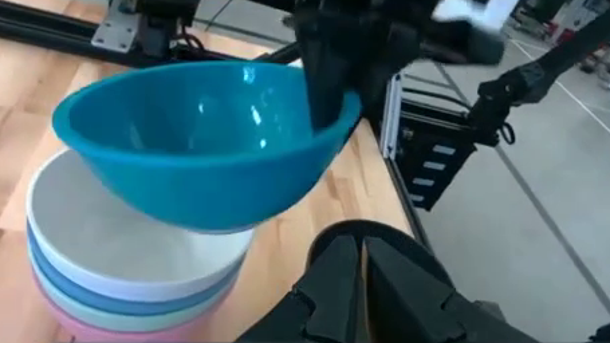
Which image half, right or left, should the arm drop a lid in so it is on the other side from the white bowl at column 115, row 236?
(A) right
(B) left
(A)

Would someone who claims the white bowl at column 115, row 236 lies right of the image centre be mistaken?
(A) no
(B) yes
(B)

